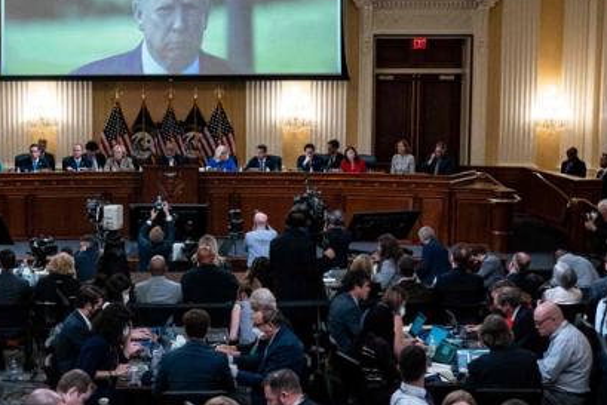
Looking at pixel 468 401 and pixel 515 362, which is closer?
pixel 468 401

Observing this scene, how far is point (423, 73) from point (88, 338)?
14077 mm

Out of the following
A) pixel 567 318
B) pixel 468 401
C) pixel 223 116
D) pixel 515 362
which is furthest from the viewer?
pixel 223 116

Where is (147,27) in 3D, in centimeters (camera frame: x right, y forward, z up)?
(-255, 2085, 287)

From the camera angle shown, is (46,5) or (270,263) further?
(46,5)

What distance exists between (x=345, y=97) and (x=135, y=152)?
143 inches

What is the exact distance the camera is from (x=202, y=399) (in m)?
7.89

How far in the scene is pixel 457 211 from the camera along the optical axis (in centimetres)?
1792

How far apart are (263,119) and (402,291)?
11.9 meters

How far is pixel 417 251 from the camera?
16.9 metres

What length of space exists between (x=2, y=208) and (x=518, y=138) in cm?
886

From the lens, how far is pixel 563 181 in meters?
19.6

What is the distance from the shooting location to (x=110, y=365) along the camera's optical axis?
8479mm

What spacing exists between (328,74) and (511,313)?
1200cm

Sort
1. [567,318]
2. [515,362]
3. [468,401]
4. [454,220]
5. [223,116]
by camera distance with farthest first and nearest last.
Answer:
[223,116], [454,220], [567,318], [515,362], [468,401]

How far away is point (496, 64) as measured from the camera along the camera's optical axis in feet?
71.5

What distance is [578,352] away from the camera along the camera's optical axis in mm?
8775

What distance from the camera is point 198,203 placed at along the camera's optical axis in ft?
59.8

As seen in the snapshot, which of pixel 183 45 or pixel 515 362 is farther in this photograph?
pixel 183 45

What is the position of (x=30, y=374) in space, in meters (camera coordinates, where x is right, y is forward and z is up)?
(-2.58, 11.83, -1.63)

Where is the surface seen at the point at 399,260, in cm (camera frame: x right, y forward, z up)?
(85, 1149, -52)

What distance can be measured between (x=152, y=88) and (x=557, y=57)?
677 cm

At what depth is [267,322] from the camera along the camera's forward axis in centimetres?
865
